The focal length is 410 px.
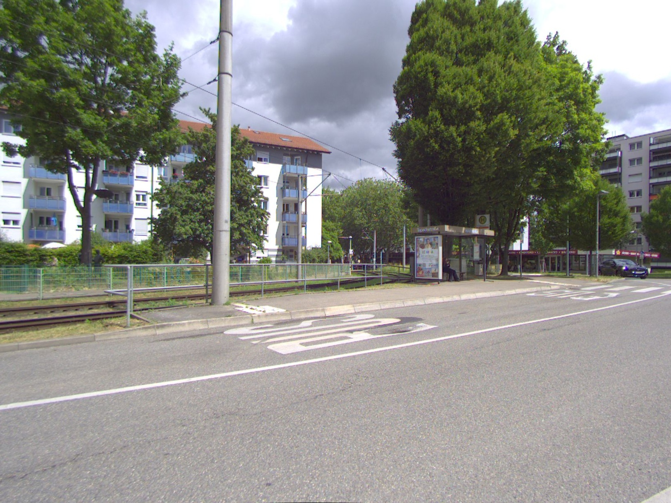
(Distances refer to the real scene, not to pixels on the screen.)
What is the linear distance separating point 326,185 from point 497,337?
59721 millimetres

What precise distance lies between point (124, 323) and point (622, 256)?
233 feet

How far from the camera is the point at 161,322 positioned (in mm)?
7270

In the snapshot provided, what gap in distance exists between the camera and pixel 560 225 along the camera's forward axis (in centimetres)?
3170

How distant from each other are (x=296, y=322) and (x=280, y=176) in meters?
41.7

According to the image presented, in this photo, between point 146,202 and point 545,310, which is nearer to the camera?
point 545,310

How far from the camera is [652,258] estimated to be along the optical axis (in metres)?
72.8

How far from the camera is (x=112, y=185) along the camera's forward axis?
41.0m

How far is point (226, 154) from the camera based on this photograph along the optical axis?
994cm

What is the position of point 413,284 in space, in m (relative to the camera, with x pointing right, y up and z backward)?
(2.89, -1.19, -15.46)

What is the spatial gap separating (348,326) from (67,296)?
1206cm

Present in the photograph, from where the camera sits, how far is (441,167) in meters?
22.6

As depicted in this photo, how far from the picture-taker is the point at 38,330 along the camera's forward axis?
6.90 meters

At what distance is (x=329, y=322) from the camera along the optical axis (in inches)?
329

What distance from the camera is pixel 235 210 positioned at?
2519 cm

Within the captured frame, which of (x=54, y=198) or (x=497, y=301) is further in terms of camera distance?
(x=54, y=198)

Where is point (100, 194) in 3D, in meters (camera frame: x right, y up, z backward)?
(-23.18, 5.40, -39.62)

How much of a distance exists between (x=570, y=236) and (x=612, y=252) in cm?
2977

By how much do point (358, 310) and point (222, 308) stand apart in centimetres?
328

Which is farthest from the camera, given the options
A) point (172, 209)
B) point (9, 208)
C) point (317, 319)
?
point (9, 208)

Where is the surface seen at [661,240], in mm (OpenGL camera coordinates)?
(35114, 1085, -46225)

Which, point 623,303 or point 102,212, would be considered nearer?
point 623,303

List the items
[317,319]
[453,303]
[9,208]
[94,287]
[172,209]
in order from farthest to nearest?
[9,208]
[172,209]
[94,287]
[453,303]
[317,319]
